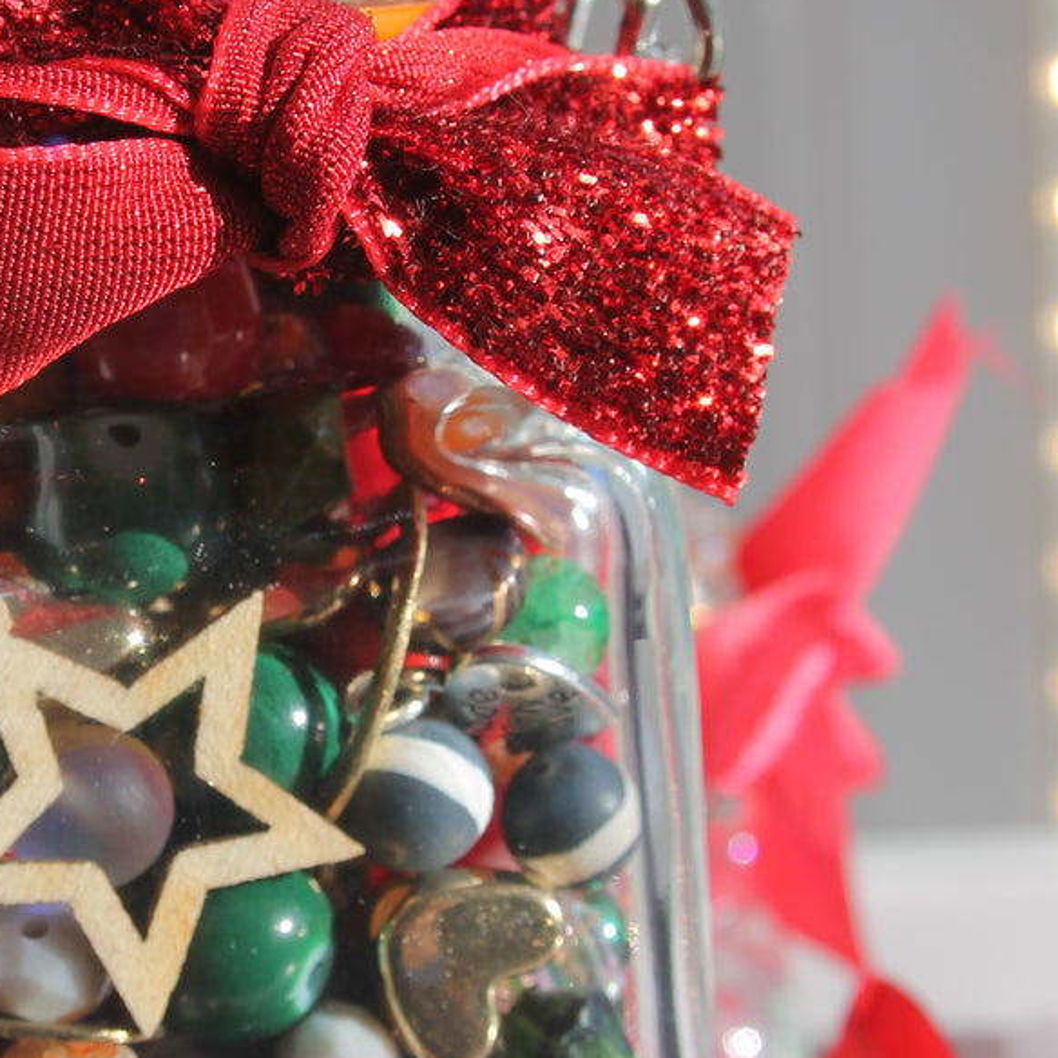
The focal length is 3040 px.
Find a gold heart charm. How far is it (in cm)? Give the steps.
Pixel: (462, 959)
Opposite edges: (410, 1049), (509, 875)
Apparent span = √((509 − 410)² + (1049 − 875)²) = 200 px
True span ≈ 1.1 cm
Depth = focal length × true span ÷ apparent span = 3040 × 1.1 ÷ 200 = 16.7 cm
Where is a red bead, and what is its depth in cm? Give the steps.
Pixel: (182, 343)
Opposite edges: (80, 384), (261, 312)
Apparent span = √((261 − 80)² + (384 − 312)²) = 195 px
True span ≈ 1.1 cm
Depth = focal length × true span ÷ apparent span = 3040 × 1.1 ÷ 195 = 17.1 cm
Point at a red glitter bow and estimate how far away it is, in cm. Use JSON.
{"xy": [200, 160], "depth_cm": 16.1}
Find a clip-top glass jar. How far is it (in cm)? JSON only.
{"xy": [205, 779], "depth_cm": 16.5}
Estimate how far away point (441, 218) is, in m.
0.164
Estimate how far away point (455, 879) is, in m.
0.170
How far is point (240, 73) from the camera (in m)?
0.158
